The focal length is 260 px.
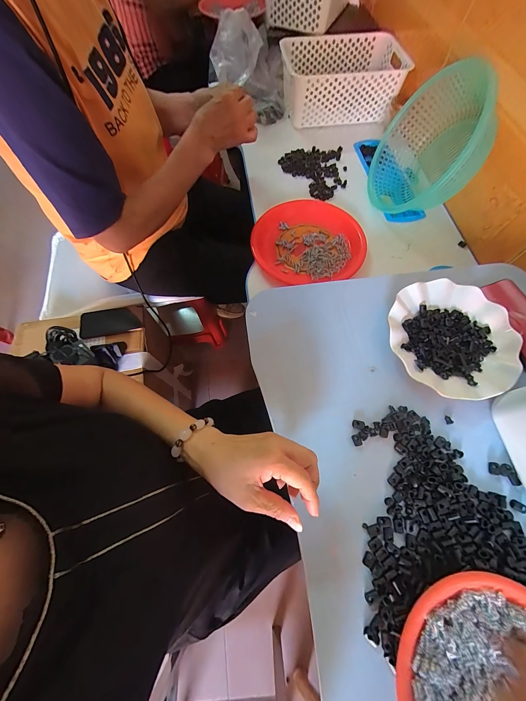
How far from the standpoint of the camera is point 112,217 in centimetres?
42.7

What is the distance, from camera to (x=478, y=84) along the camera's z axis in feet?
1.489

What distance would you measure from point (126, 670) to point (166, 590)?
0.065 m

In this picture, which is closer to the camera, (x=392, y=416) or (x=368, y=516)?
(x=368, y=516)

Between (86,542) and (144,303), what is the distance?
56.4 centimetres

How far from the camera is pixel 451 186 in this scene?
1.540 ft

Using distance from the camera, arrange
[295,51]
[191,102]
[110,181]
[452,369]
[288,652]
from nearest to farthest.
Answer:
[452,369], [110,181], [191,102], [295,51], [288,652]

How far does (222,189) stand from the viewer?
0.718 metres

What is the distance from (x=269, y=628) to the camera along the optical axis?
2.510 ft

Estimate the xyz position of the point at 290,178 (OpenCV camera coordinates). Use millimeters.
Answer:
(67, -413, 619)

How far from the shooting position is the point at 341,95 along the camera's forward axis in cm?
62.0

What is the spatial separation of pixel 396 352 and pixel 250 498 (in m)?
0.274

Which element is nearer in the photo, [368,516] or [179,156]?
[368,516]

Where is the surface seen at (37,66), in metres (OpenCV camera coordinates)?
(-0.281, -0.354, 0.321)

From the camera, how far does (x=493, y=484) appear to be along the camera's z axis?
1.067 feet

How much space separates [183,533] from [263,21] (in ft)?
3.704

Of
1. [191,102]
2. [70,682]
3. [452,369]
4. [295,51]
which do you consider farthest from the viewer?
[295,51]

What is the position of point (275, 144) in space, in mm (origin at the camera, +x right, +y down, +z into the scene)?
(32, -509, 638)

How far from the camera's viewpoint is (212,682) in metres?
0.691

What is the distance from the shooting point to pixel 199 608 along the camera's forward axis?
1.089ft

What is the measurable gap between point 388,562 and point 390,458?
0.113 m

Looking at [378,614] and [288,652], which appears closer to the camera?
[378,614]

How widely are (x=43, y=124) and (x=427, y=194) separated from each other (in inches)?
24.21
